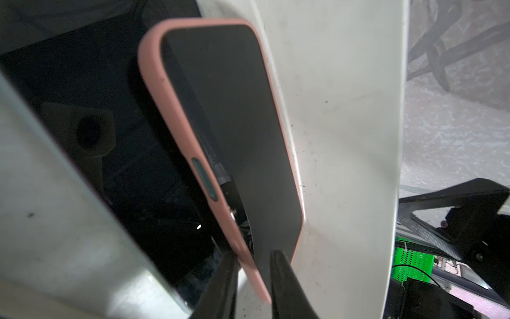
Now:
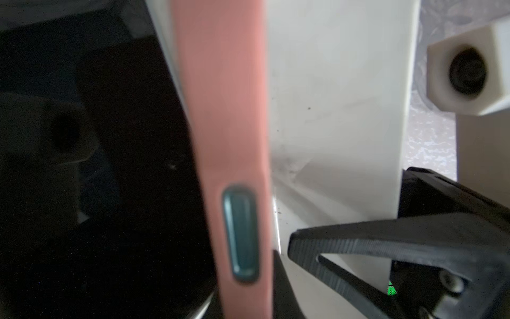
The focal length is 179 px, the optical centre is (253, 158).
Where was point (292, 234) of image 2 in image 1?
moved
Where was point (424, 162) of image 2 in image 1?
[440, 147]
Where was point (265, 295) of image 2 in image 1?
moved
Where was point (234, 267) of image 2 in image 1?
moved
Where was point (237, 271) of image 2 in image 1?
moved
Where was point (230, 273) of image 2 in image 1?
moved
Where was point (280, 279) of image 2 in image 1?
on the gripper
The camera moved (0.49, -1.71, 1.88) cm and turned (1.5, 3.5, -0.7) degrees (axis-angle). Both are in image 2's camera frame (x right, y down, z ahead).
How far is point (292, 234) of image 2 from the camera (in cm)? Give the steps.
Match in image 1: it moved, so can't triangulate
Depth: about 9.4 cm
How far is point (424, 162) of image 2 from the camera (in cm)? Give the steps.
Match in image 1: (440, 147)
Lens distortion: small
Without the rotation = (440, 147) rotated by (-1.5, -3.5, 0.7) degrees = (418, 154)
Shift in y = 154 - 162 = -8 px, too small to triangulate
Depth: about 43.5 cm
